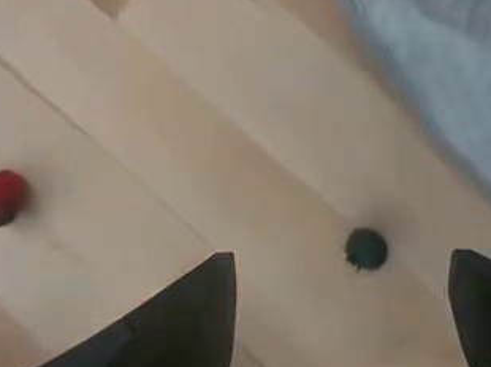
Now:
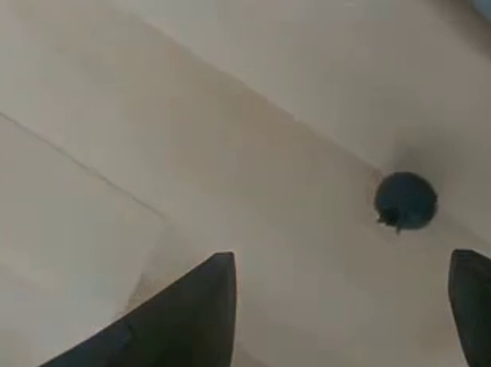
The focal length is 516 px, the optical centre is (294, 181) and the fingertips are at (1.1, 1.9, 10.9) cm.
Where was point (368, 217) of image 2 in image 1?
[339, 256]
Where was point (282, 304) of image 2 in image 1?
[274, 314]
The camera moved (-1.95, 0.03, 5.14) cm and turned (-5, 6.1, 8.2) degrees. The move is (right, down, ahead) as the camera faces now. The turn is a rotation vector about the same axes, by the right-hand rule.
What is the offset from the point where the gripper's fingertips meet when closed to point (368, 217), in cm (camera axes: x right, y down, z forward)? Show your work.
Match in image 1: (339, 256)
Lens distortion: small
With the camera's turn undone = (339, 256) rotated by (5, -6.1, -8.2) degrees = (291, 207)
Shift in x = 291 - 368 = -77 px
Pixels from centre = 291 - 294 = -3 px
Depth = (focal length * move right - pixels from centre * move ahead) / shift = (516 * (-1.95) - (-3) * 5.14) / (-77) = (-1006.2 - (-15.42)) / (-77) = -990.78 / (-77) = 12.9 cm
Right of the camera = (x - centre x) * depth / focal length = (368 - 294) * 12.9 / 516 = 1.9 cm
Down from the camera = (y - centre y) * depth / focal length = (217 - 181) * 12.9 / 516 = 0.9 cm
From the fingertips = (right, down, depth) - fingertips = (1.9, 0.9, 12.9) - (1.1, 1.9, 10.9) = (0.8, -1.0, 2.0) cm
Between the fingers? no
